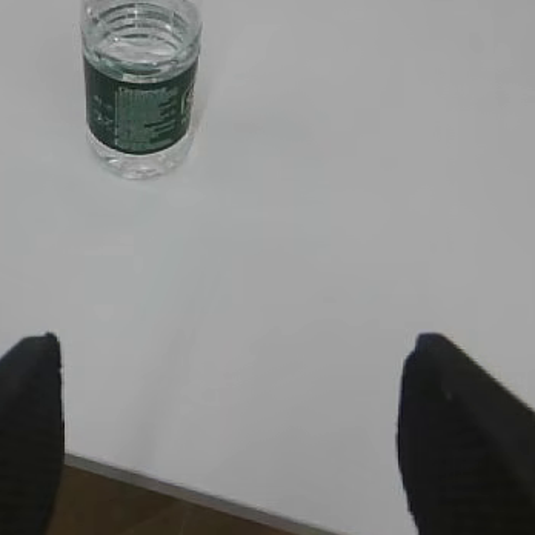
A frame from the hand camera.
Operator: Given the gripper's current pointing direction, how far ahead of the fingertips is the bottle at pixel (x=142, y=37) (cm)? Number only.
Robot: 26.0
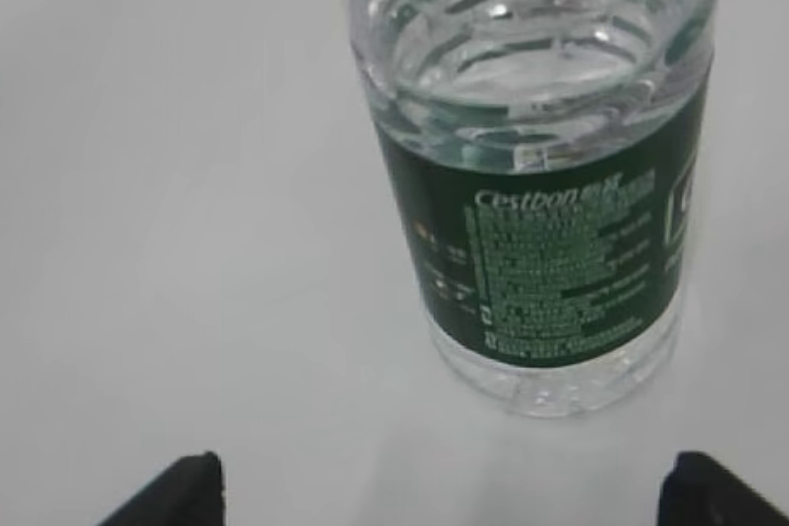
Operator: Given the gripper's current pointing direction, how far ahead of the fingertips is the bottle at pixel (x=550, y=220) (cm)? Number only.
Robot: 3.1
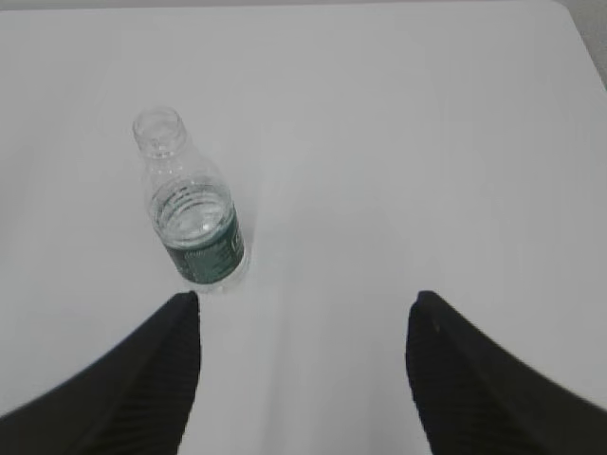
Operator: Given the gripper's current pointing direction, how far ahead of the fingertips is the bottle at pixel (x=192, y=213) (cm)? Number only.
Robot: 19.4
